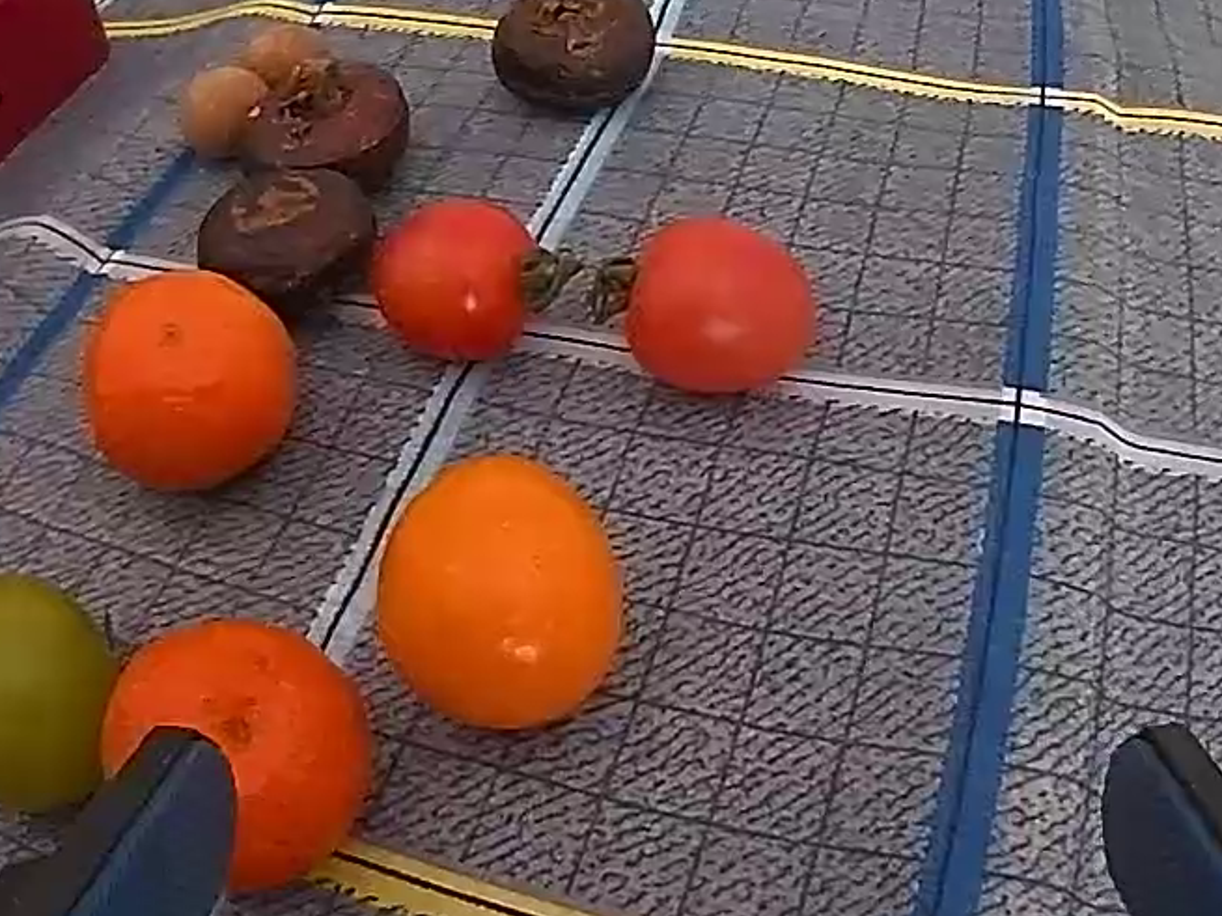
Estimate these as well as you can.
Q1. The green fruit at column 8, row 670 doesn't move. Which way, right or left, does the tangerine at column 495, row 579 need to travel in the image to reach it?
A1. left

Q2. Can you tell me if the tangerine is narrow enough for a gripper that opens to 0.7 inches? Write 1 for yes and 0 for no.
A2. 0

